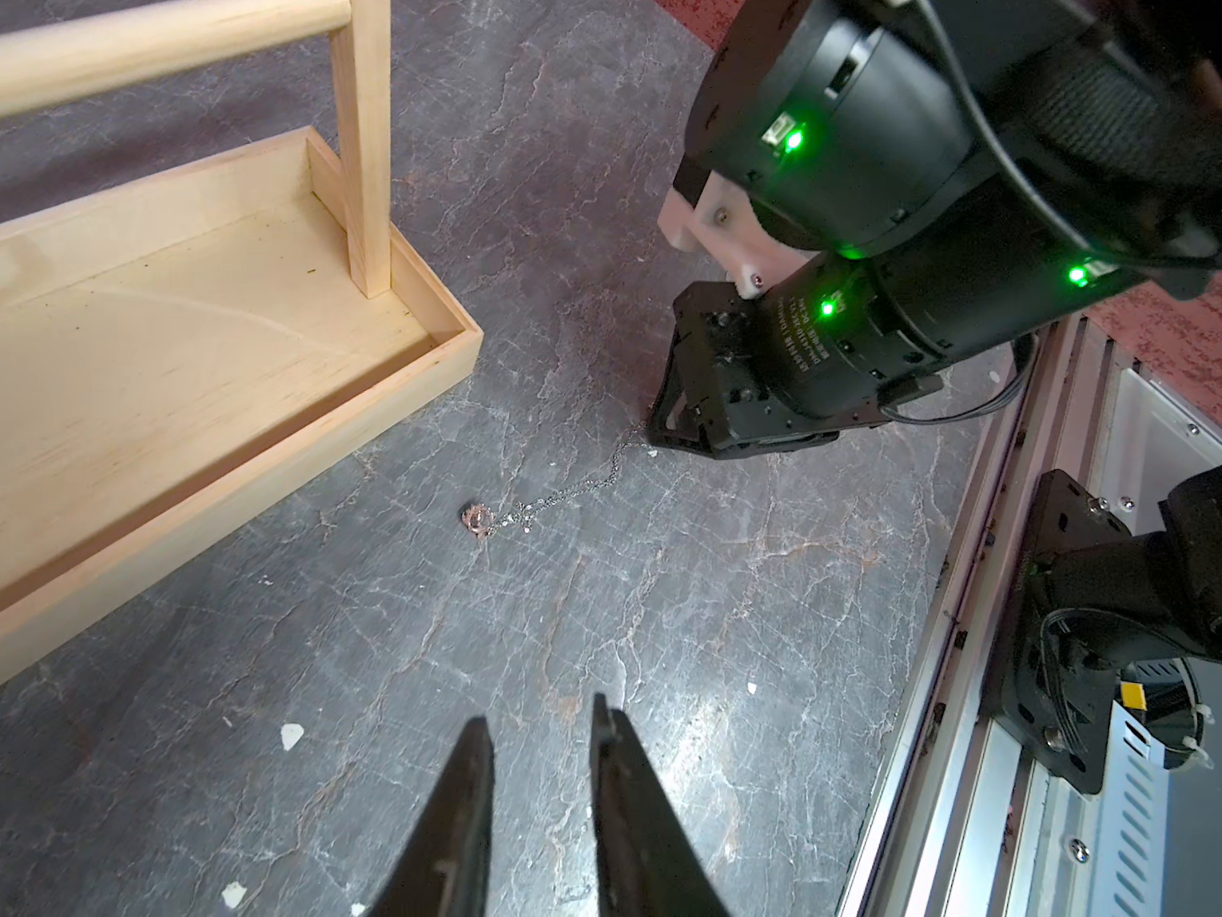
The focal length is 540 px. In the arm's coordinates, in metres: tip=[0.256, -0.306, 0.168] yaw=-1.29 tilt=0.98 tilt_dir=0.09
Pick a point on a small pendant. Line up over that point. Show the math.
Small pendant: at (477, 519)
Where the gripper would land: (446, 736)
Gap right in the picture ≈ 0.009 m
Gap up in the picture ≈ 0.091 m
Picture right, in the arm's axes = (cos(yaw), sin(yaw)) = (cos(-1.29), sin(-1.29)) = (0.277, -0.961)
Picture up, in the arm's axes = (-sin(yaw), cos(yaw)) = (0.961, 0.277)
Move = gap right × picture right + gap up × picture up = 0.009 × (0.277, -0.961) + 0.091 × (0.961, 0.277) = (0.090, 0.017) m
New position = tip + move = (0.256, -0.306) + (0.090, 0.017) = (0.346, -0.289) m
Length of the move = √(0.090² + 0.017²) = 0.092 m
Lined up before moving (within 0.02 m)? 0.092 ≥ 0.02, so no
